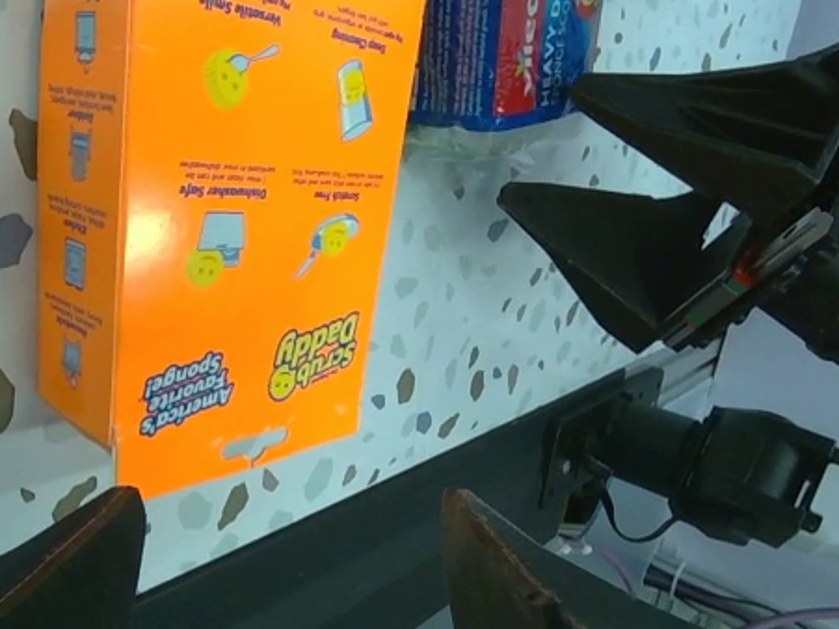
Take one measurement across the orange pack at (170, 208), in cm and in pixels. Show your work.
Real size ≈ 10.7 cm
Opposite edges: (40, 204), (389, 217)
Apparent size = sqrt((389 - 40)^2 + (217 - 204)^2) = 349 px
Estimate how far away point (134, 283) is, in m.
0.177
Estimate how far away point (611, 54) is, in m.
0.409
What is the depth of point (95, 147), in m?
0.172
